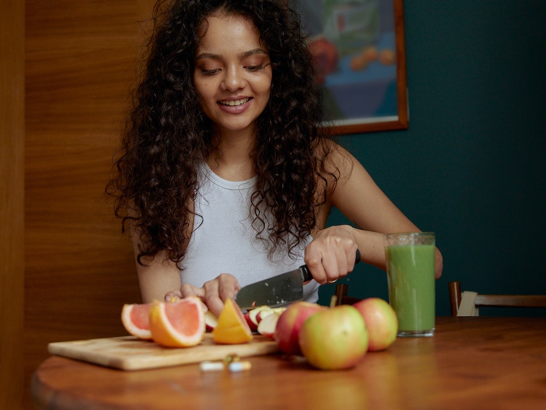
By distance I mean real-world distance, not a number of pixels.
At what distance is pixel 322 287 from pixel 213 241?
0.89 meters

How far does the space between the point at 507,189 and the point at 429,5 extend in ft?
2.38

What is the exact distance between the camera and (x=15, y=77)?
2681mm

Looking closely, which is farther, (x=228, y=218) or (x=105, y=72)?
(x=105, y=72)

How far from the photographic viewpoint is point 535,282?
2207mm

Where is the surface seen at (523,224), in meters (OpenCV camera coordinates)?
(0.84, 0.07, 2.23)

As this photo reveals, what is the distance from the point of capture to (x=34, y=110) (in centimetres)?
265

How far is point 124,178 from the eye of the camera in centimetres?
195

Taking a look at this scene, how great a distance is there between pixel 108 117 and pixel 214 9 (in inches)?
36.3

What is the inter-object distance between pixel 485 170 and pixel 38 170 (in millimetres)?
1675

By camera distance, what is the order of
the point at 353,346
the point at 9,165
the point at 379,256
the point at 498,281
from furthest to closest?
1. the point at 9,165
2. the point at 498,281
3. the point at 379,256
4. the point at 353,346

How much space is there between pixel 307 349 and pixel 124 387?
0.69ft

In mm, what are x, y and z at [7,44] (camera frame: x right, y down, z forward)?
(-1052, -637, 2695)

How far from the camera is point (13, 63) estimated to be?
269 cm

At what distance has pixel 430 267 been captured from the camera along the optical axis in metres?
1.14

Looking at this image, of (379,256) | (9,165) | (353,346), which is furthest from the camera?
(9,165)

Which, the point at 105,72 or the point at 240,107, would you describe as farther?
the point at 105,72

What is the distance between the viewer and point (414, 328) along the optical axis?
3.64 ft

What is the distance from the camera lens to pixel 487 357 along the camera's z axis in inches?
34.0

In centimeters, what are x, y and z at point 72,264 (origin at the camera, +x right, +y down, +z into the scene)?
(-75, 22, 254)

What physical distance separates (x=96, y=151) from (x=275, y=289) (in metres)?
1.48

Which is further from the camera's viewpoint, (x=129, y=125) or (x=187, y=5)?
(x=129, y=125)

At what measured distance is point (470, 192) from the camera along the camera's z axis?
231cm
